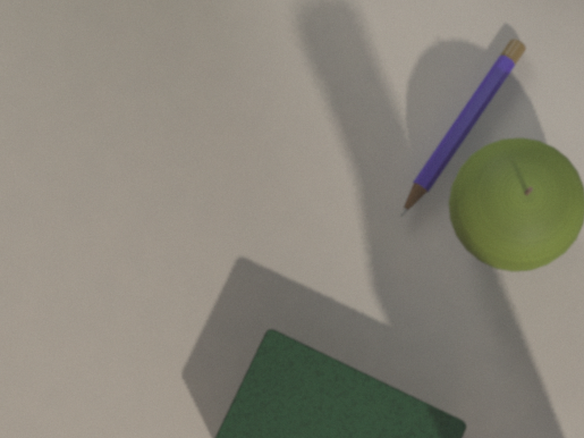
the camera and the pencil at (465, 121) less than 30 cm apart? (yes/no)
no

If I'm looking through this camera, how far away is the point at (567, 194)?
49.6 cm

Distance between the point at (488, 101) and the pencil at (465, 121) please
1.8 cm

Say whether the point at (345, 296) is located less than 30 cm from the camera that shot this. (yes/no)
no

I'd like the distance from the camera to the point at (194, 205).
56.9 cm

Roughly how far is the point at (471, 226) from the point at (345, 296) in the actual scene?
8.8 cm

